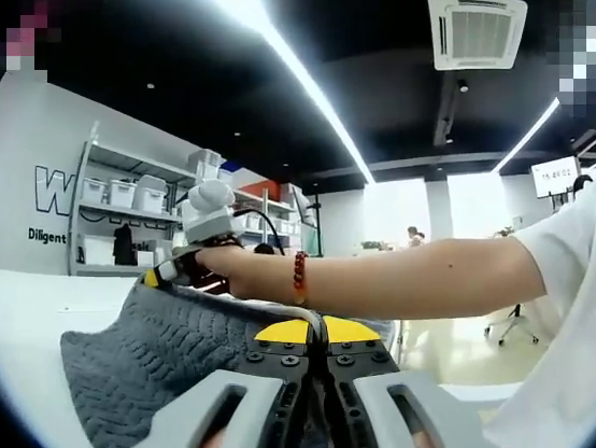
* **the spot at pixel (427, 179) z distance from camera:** 5.05 m.
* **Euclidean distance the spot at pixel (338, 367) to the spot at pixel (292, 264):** 0.16 m.
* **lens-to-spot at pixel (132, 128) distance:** 2.24 m.
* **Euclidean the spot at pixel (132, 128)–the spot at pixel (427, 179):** 6.19 m.
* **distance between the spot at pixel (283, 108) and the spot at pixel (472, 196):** 5.01 m.
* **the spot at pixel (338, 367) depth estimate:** 0.07 m.
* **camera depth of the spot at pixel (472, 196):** 4.50 m.
